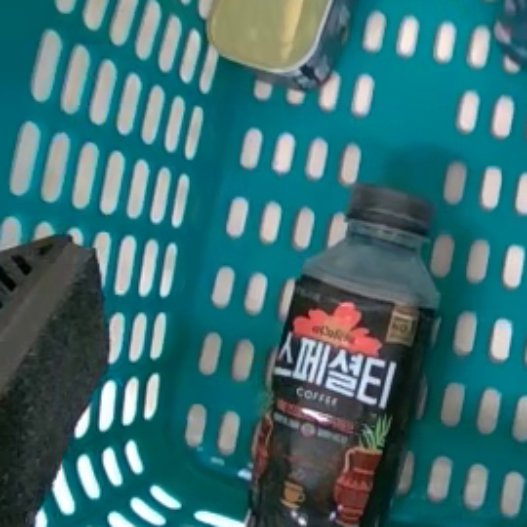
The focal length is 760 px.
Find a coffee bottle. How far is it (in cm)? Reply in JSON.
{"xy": [334, 385], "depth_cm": 31.9}
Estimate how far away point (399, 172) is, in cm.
39.7
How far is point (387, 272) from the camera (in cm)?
33.0
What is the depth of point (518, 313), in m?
0.38
